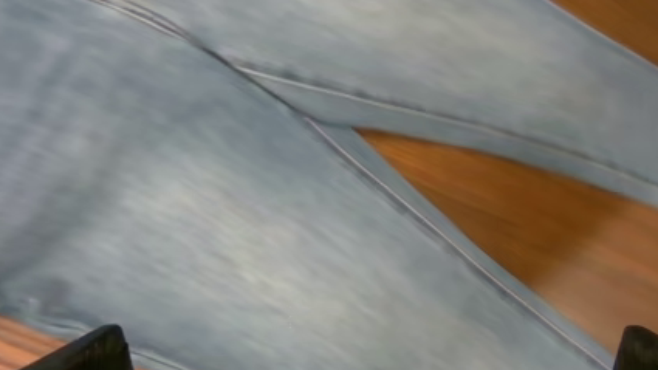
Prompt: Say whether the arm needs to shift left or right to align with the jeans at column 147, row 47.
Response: left

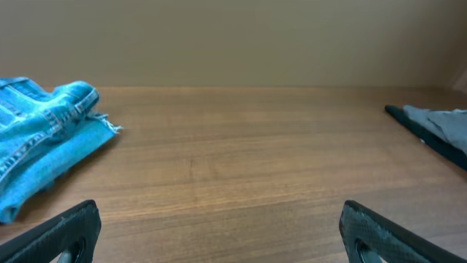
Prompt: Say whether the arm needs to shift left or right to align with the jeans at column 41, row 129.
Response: left

